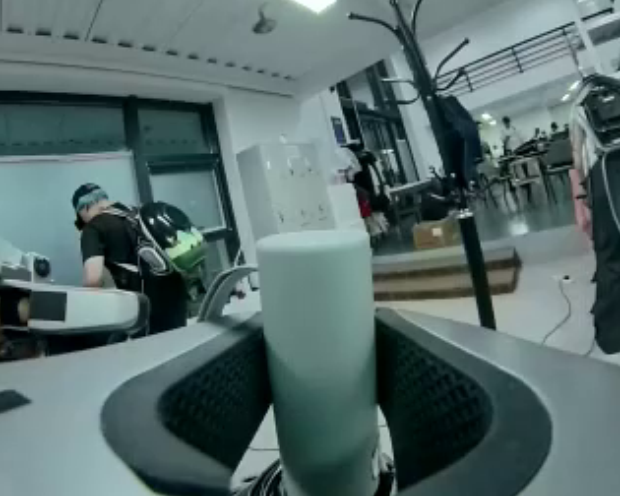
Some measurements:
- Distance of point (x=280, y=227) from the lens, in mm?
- 2893mm
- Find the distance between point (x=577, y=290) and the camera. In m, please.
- 1.760m
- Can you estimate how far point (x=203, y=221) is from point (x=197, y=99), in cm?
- 139.1cm
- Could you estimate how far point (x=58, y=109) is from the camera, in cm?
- 204.5cm
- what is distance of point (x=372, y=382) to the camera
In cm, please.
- 10.2cm
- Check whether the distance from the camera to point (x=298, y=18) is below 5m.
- Yes
